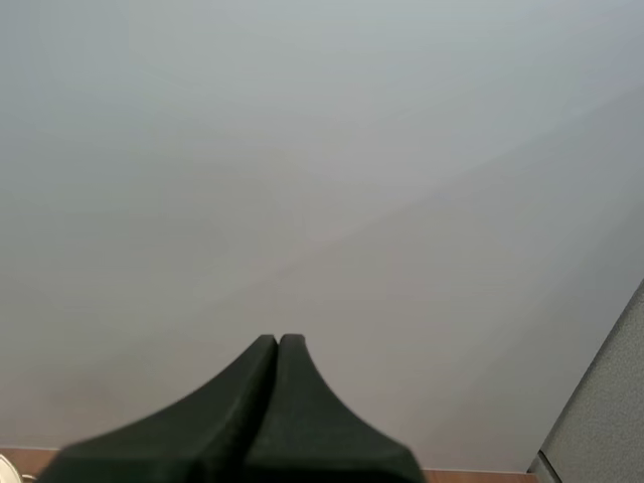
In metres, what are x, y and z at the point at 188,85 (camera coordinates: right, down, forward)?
(-0.113, -0.134, 0.322)

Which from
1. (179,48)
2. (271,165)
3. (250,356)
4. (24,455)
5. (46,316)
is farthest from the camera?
(24,455)

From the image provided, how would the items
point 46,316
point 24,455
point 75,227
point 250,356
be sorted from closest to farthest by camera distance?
point 250,356, point 75,227, point 46,316, point 24,455

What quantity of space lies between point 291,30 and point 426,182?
0.177m

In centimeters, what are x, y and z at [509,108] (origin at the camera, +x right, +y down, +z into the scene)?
(16.2, -12.1, 33.9)

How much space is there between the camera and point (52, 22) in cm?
29.9

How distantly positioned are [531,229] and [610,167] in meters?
0.089

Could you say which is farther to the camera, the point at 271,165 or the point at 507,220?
the point at 507,220

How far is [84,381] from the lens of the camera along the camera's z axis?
480 millimetres

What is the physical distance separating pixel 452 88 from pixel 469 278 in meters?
0.201

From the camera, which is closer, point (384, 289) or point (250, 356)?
point (250, 356)

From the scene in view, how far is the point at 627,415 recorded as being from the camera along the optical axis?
0.451 meters

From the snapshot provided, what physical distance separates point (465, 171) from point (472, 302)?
15.7 cm

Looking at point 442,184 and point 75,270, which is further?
point 75,270

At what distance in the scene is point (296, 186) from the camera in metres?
0.367

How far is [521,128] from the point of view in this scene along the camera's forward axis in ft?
1.142

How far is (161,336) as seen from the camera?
0.450m

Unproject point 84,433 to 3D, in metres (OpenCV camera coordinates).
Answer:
(-0.327, 0.255, 0.525)

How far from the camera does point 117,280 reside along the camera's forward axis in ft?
1.351

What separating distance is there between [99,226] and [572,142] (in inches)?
18.02

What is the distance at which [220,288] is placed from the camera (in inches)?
16.54

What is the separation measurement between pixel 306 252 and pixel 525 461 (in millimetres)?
494

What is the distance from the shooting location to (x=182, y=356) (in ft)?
1.526
